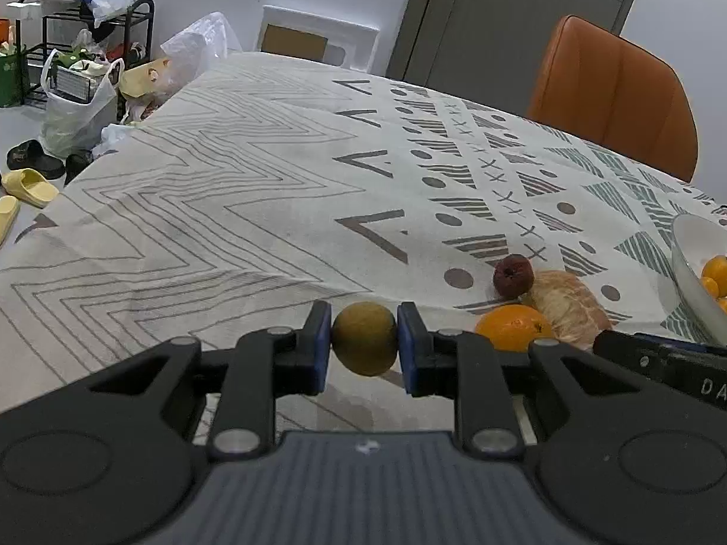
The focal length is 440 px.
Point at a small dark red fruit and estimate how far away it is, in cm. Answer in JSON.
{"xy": [514, 276], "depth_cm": 24.3}
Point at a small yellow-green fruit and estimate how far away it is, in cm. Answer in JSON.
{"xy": [363, 329], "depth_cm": 12.9}
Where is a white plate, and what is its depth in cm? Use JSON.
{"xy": [698, 238], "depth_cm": 34.5}
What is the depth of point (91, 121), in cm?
131.9
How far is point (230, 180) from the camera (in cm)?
26.3
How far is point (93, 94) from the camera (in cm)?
128.6
